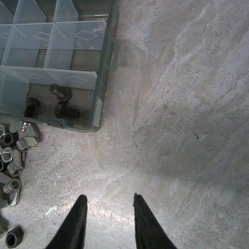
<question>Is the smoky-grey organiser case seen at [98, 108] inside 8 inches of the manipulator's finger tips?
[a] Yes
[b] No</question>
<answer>[a]</answer>
